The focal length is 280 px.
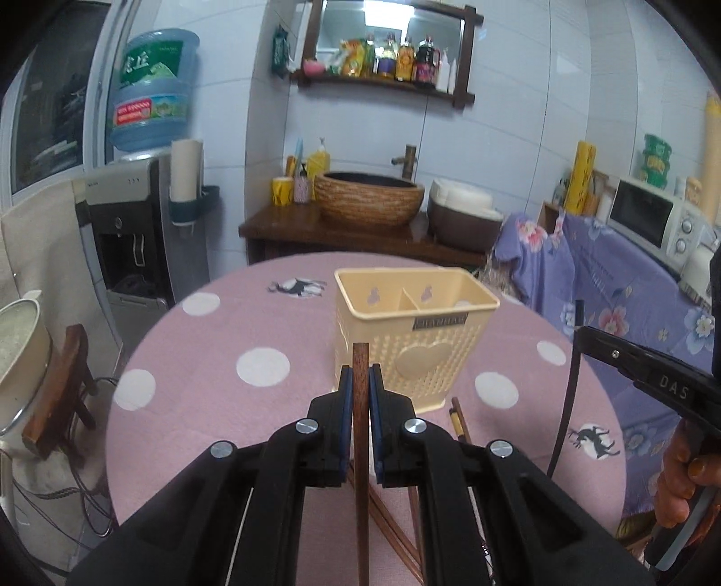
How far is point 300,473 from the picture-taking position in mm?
64

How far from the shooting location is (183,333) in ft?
1.17

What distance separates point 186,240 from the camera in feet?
2.42

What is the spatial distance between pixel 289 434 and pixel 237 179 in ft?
2.94

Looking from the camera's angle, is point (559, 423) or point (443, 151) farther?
point (443, 151)

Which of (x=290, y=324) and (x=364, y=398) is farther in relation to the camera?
(x=290, y=324)

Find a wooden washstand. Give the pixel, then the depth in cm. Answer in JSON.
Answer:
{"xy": [343, 230], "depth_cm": 81.8}

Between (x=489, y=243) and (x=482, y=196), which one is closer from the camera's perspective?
(x=482, y=196)

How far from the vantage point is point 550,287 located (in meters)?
0.79

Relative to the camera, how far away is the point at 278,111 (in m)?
0.87

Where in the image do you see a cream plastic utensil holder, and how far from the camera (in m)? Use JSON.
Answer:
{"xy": [415, 325], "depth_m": 0.211}

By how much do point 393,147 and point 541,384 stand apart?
106.8cm

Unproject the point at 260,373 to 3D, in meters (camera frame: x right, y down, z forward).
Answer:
(-0.127, 0.089, 0.325)

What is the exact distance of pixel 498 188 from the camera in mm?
1119

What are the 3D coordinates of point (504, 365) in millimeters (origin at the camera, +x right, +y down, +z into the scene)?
(226, 100, 388)

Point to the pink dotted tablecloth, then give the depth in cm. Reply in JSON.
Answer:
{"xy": [225, 343], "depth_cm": 35.8}

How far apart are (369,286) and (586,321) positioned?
38.56 inches

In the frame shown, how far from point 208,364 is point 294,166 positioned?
0.97 meters

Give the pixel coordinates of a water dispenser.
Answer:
[135,235]

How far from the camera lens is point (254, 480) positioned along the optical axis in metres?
0.07

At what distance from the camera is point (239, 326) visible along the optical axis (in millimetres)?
395

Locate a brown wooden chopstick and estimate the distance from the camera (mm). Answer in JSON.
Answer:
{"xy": [361, 451], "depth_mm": 110}

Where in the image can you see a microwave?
(649, 217)
